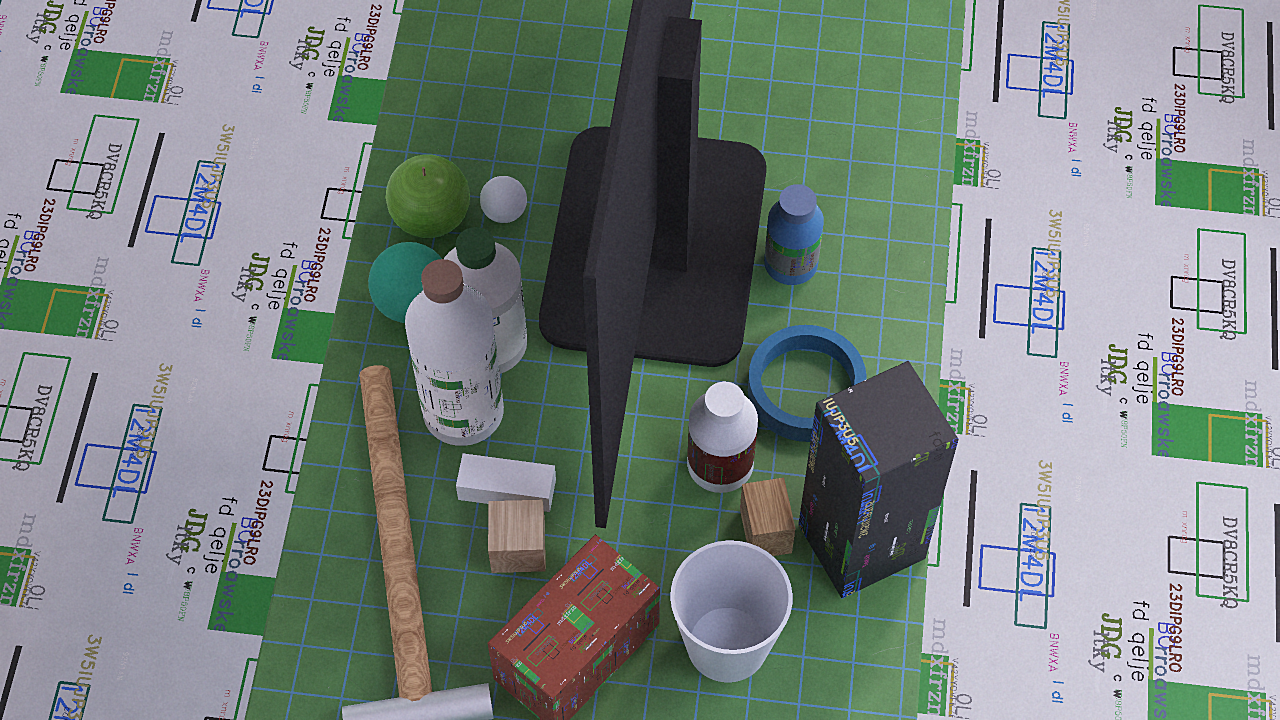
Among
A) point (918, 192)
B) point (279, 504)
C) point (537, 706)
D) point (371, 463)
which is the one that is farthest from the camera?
point (279, 504)

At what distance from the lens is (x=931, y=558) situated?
2.645 m

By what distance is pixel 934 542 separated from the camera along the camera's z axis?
265.5 cm

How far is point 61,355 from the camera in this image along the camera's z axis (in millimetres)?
2784

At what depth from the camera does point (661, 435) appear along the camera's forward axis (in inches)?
69.28

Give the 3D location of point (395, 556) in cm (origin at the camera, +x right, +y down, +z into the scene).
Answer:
(-18.8, 15.1, 168.2)

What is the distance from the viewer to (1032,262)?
2846 millimetres

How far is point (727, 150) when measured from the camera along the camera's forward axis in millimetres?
1880

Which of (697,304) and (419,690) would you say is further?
(697,304)

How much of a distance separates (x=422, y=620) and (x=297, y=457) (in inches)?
42.52

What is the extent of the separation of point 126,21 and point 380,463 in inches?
59.75

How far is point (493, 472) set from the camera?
171.6 cm

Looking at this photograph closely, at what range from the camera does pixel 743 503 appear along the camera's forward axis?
5.568 ft

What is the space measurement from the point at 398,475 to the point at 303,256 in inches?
46.61

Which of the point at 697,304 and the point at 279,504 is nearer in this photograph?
the point at 697,304

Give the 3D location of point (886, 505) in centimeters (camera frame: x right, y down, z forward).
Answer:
(17.7, 10.4, 156.5)

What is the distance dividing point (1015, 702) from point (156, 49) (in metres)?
1.458
